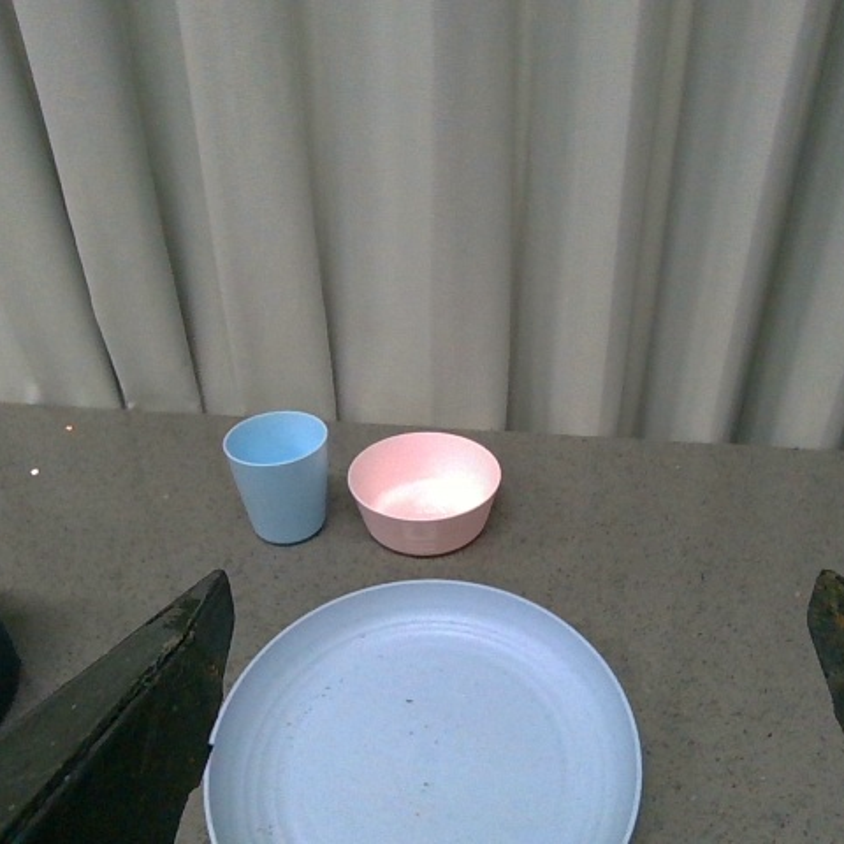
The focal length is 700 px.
(1) Is the cup narrow enough to grasp if the fingers open to 10 centimeters?
A: No
B: Yes
Solution: B: Yes
(2) If the camera stays put, does the cup need to go right or left to end up horizontally centred?
A: left
B: right
Solution: B: right
